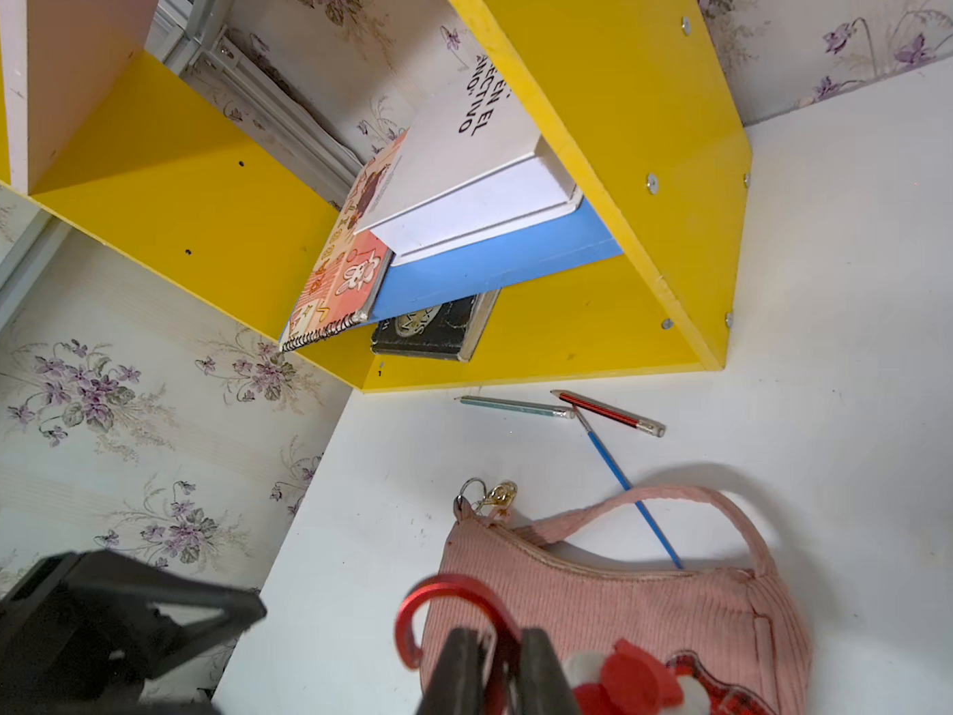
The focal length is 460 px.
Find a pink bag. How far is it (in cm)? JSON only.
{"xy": [723, 613], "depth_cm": 23.2}
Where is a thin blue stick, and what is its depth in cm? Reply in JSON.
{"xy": [595, 439], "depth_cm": 37.4}
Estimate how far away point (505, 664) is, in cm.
8.6
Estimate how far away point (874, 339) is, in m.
0.276
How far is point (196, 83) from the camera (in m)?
0.606
